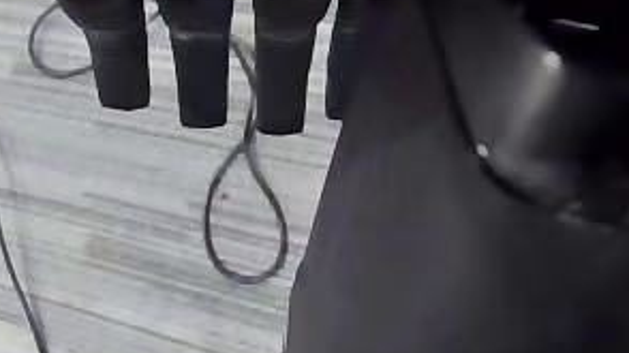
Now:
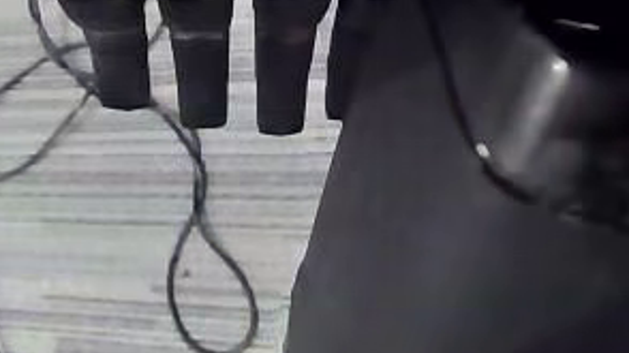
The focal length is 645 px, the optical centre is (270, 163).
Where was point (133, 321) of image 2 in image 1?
[165, 232]
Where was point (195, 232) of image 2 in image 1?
[241, 158]
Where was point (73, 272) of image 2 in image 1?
[116, 176]
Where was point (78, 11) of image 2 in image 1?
on the gripper
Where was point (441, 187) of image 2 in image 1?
on the gripper
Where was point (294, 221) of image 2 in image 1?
hidden
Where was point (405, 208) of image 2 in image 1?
on the gripper
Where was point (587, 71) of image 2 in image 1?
on the gripper
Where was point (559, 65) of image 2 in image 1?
on the gripper
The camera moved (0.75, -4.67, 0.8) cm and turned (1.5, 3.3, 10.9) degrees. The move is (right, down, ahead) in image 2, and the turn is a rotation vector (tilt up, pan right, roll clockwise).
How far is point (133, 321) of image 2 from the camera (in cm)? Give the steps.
Same point in image 1: (165, 232)
Lens distortion: small
With the camera's turn undone = (165, 232) rotated by (-1.5, -3.3, -10.9) degrees = (143, 272)
Disparity in y = 272 − 321 = -49 px
Pixels from centre = 272 − 163 = 109 px
Depth = (focal length × move down − pixels from centre × move ahead) / disparity = (645 × (-4.67) − 109 × 0.8) / (-49) = (-3012.15 − 87.2) / (-49) = -3099.35 / (-49) = 63.3 cm
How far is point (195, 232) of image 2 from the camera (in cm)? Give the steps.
Same point in image 1: (241, 158)
Lens distortion: small
With the camera's turn undone = (241, 158) rotated by (-1.5, -3.3, -10.9) degrees = (205, 184)
Disparity in y = 184 − 232 = -48 px
Pixels from centre = 184 − 163 = 21 px
Depth = (focal length × move down − pixels from centre × move ahead) / disparity = (645 × (-4.67) − 21 × 0.8) / (-48) = (-3012.15 − 16.8) / (-48) = -3028.95 / (-48) = 63.1 cm
